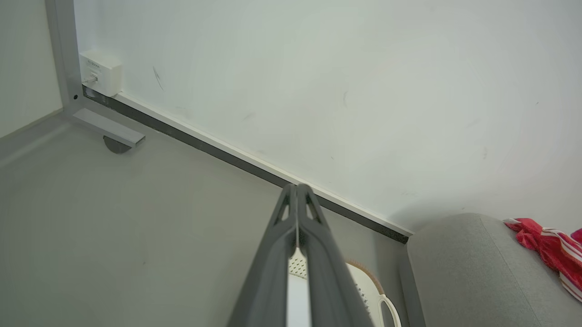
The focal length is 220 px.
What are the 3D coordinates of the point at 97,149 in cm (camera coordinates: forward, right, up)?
(57.9, -52.0, 6.4)

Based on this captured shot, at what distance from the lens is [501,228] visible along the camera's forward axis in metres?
0.548

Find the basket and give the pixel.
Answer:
(368, 295)

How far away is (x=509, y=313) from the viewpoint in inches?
16.01

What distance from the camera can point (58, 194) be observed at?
467mm

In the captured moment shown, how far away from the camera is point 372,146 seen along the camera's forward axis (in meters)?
0.649

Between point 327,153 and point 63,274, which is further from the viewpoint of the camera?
point 327,153

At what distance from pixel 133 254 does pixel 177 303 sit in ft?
0.454

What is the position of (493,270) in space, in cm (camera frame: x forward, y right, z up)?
(47.1, 45.0, -21.7)

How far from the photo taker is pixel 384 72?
52.4 centimetres

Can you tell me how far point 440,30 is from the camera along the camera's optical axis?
1.497ft

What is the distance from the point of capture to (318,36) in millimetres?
497

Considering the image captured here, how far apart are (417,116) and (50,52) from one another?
0.843m

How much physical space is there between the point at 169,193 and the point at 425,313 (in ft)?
2.412

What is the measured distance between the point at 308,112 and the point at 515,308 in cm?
62.1

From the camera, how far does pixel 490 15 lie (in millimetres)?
425

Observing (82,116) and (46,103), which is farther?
(82,116)

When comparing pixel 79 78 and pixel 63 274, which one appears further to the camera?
pixel 79 78

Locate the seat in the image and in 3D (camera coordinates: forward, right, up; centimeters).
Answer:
(473, 277), at (49.0, 41.8, -24.1)
